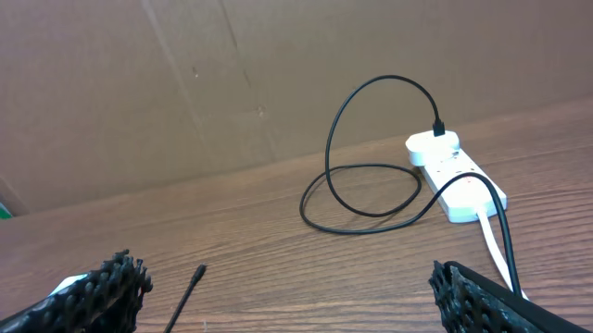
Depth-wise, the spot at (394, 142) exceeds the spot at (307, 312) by 10.9 inches.
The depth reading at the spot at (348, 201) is 17.6 inches.
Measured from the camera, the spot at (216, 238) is 18.1 inches away.
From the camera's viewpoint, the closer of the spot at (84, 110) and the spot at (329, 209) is the spot at (329, 209).
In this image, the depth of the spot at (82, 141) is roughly 28.7 inches.
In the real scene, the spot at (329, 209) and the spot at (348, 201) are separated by 1.3 inches, point to point.
